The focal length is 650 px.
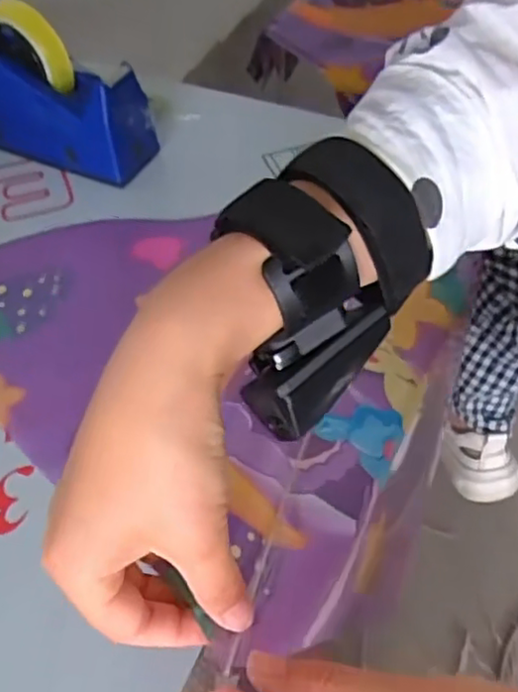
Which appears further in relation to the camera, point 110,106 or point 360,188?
point 110,106

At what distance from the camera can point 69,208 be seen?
636 millimetres

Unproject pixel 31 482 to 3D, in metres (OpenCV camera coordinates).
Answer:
(-0.154, 0.093, 0.438)

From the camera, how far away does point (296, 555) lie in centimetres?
29.8

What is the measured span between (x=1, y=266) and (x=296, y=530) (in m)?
0.403

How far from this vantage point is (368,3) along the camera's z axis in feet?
3.484

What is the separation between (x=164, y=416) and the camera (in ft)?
0.699

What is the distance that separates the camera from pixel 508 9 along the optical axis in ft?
0.829

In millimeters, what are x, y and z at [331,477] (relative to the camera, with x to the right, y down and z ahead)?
(39, 71, 341)

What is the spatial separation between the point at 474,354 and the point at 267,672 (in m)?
0.584

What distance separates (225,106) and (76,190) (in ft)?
0.700

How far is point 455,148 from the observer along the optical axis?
247 millimetres

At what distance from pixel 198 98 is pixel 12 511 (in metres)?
0.522

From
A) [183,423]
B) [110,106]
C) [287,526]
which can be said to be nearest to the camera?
[183,423]

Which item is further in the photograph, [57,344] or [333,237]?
[57,344]

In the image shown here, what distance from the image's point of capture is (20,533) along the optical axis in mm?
414

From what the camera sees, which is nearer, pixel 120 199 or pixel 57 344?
pixel 57 344

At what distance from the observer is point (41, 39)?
616 millimetres

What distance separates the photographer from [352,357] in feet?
0.902

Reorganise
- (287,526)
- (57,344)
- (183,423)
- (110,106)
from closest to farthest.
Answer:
(183,423)
(287,526)
(57,344)
(110,106)

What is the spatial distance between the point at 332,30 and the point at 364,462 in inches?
31.85

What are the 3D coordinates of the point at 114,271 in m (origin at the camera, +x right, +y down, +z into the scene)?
(-0.128, -0.065, 0.580)

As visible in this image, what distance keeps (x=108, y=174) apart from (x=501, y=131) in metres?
0.475
